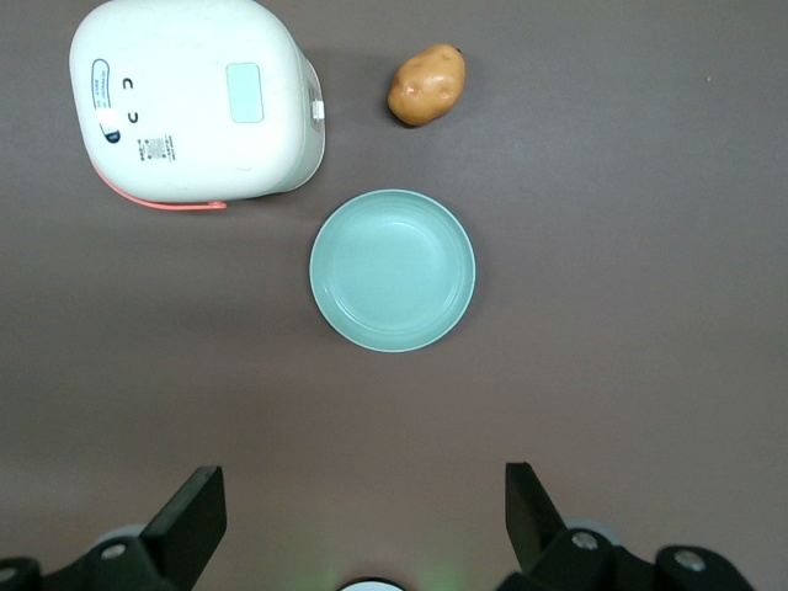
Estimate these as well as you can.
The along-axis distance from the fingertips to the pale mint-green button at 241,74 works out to 24.1 cm.
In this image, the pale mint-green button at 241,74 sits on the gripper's left.
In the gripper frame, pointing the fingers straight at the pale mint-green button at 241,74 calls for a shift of 11.5 cm left and 19.8 cm up.
